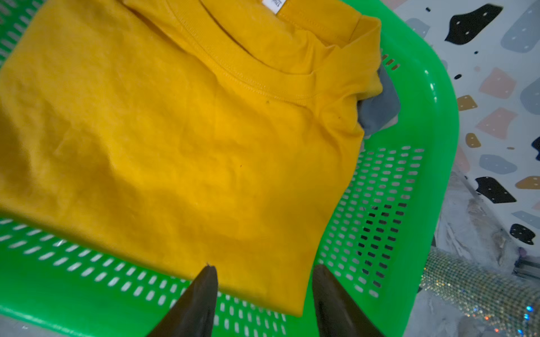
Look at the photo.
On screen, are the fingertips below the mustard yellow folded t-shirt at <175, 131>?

Yes.

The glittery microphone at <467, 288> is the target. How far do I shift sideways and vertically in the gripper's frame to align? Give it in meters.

The alignment correction needed for the glittery microphone at <467, 288> in the tool frame is 0.146 meters to the right and 0.047 meters down.

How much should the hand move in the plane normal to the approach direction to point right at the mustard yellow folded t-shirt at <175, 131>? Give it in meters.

It's 0.069 meters to the left and 0.048 meters up in the gripper's frame.

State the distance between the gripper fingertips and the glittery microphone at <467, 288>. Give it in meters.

roughly 0.156 meters

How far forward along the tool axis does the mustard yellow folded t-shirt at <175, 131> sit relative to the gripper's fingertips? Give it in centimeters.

Looks like 7.4 centimeters.

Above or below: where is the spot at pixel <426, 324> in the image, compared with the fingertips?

In the image, the spot at pixel <426, 324> is below the fingertips.

